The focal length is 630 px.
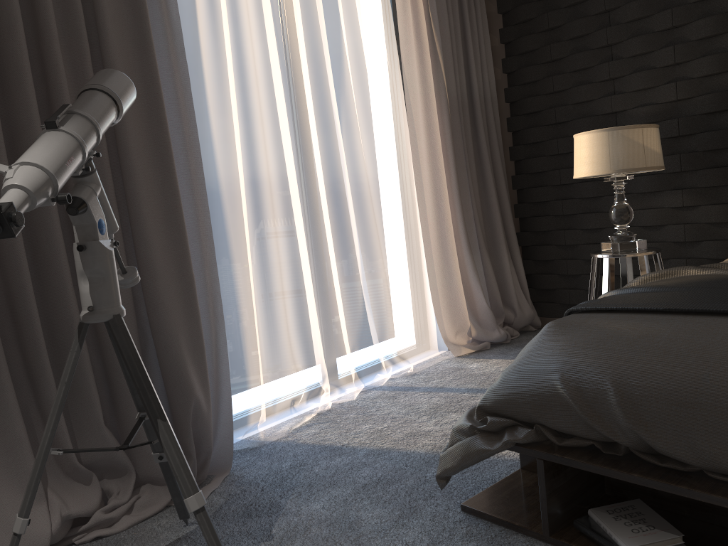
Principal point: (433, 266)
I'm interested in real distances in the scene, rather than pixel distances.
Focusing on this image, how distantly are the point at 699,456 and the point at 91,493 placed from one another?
184 cm

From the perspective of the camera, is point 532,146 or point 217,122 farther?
point 532,146

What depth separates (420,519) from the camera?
1898mm

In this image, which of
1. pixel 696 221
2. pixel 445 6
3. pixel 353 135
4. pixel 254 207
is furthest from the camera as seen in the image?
pixel 445 6

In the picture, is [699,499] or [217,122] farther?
[217,122]

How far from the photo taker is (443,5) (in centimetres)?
390

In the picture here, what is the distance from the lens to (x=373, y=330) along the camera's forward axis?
10.9ft

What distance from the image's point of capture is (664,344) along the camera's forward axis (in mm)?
1543

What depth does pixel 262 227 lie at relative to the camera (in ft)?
9.18

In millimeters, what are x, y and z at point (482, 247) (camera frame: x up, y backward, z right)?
(123, -4059, 322)

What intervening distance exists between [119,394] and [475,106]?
2870 mm

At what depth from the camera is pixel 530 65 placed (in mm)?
4175

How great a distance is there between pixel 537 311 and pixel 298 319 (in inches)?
77.9

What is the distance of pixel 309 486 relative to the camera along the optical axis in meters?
2.20

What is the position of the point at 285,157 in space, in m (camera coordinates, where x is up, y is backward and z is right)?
(0.50, -2.86, -0.67)

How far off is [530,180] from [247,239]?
223 cm

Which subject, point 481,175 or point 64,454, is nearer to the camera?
point 64,454

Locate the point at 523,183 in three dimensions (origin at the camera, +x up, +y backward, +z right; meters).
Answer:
(0.57, -4.32, 0.63)

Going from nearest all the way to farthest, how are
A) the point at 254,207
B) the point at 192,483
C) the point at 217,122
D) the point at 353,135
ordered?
the point at 192,483 < the point at 217,122 < the point at 254,207 < the point at 353,135

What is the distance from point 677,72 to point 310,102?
205cm

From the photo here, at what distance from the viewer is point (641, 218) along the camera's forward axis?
3739mm

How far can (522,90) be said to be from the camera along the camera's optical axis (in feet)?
13.9

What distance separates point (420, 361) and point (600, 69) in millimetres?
2082
